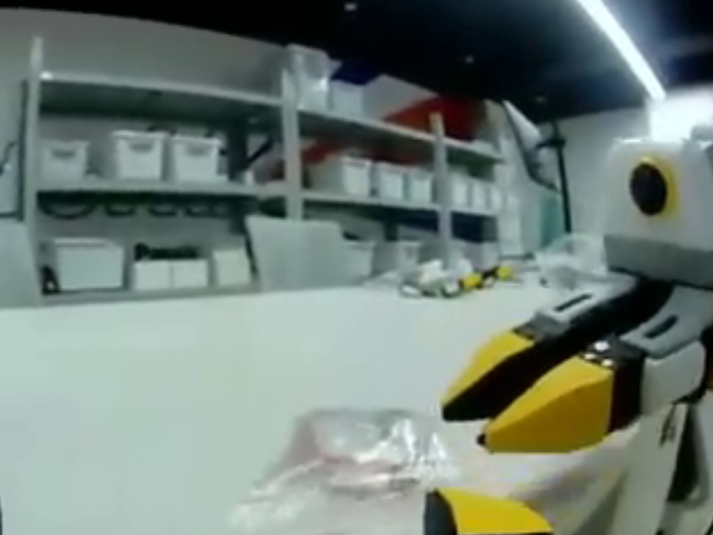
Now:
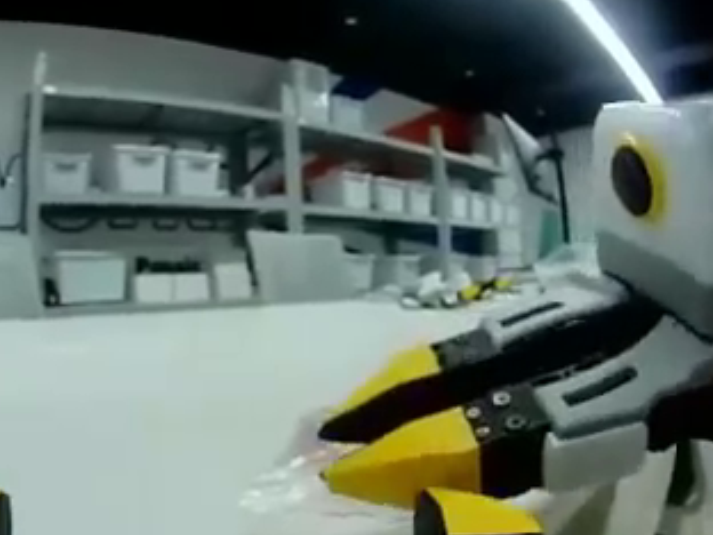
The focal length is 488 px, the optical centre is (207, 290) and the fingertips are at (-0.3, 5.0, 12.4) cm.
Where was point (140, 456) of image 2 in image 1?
[133, 458]
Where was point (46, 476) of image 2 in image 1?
[40, 474]
